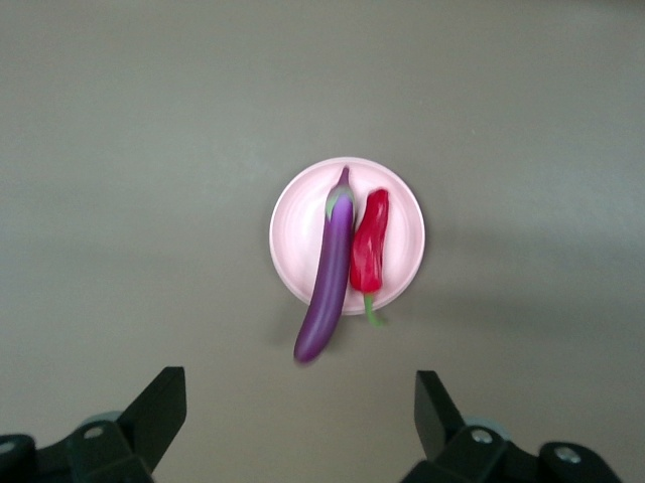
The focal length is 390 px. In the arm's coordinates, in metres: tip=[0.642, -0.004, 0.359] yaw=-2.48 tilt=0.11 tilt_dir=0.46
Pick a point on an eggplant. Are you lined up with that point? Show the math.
Eggplant: at (331, 272)
Going straight down, the gripper lands at: (345, 280)
Error right in the picture ~ -0.017 m
Error up in the picture ~ 0.011 m
Picture right, in the arm's axes = (cos(yaw), sin(yaw)) = (cos(-2.48), sin(-2.48)) = (-0.789, -0.614)
Picture up, in the arm's axes = (-sin(yaw), cos(yaw)) = (0.614, -0.789)
Move = error right * picture right + error up * picture up = -0.017 * (-0.789, -0.614) + 0.011 * (0.614, -0.789) = (0.020, 0.002) m
New position = tip + move = (0.642, -0.004) + (0.020, 0.002) = (0.662, -0.002) m
Length of the move = sqrt(0.020**2 + 0.002**2) = 0.02010 m
Lined up (within 0.02 m)? 0.02010 >= 0.02, so no
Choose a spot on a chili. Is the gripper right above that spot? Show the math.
Chili: at (369, 247)
Going straight down, the gripper lands at: (345, 280)
Error right in the picture ~ 0.029 m
Error up in the picture ~ 0.039 m
Picture right, in the arm's axes = (cos(yaw), sin(yaw)) = (cos(-2.48), sin(-2.48)) = (-0.789, -0.614)
Picture up, in the arm's axes = (-sin(yaw), cos(yaw)) = (0.614, -0.789)
Move = error right * picture right + error up * picture up = 0.029 * (-0.789, -0.614) + 0.039 * (0.614, -0.789) = (0.001, -0.049) m
New position = tip + move = (0.642, -0.004) + (0.001, -0.049) = (0.643, -0.053) m
Length of the move = sqrt(0.001**2 + (-0.049)**2) = 0.049 m
Lined up (within 0.02 m)? 0.049 >= 0.02, so no
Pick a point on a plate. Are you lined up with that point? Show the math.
Plate: at (298, 226)
Going straight down, the gripper lands at: (345, 280)
Error right in the picture ~ -0.064 m
Error up in the picture ~ 0.065 m
Picture right, in the arm's axes = (cos(yaw), sin(yaw)) = (cos(-2.48), sin(-2.48)) = (-0.789, -0.614)
Picture up, in the arm's axes = (-sin(yaw), cos(yaw)) = (0.614, -0.789)
Move = error right * picture right + error up * picture up = -0.064 * (-0.789, -0.614) + 0.065 * (0.614, -0.789) = (0.090, -0.012) m
New position = tip + move = (0.642, -0.004) + (0.090, -0.012) = (0.732, -0.016) m
Length of the move = sqrt(0.090**2 + (-0.012)**2) = 0.091 m
Lined up (within 0.02 m)? 0.091 >= 0.02, so no
